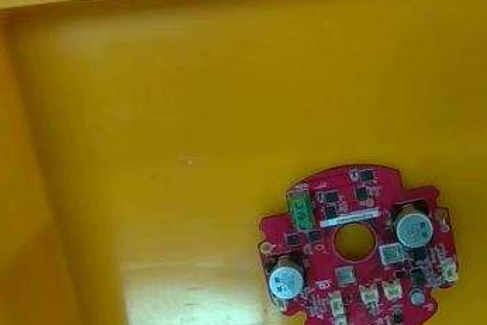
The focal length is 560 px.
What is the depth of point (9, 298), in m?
0.241
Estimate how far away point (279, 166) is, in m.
0.261
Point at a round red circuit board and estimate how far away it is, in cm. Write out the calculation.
Location: (355, 252)
Edge pixels: (267, 278), (451, 232)
Size in pixels = √((451 - 267)² + (278 - 232)²) = 190 px
Real size ≈ 8.9 cm
Depth = focal length · real size / size in pixels = 560 · 8.9 / 190 = 26.2 cm
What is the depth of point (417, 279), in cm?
26.4
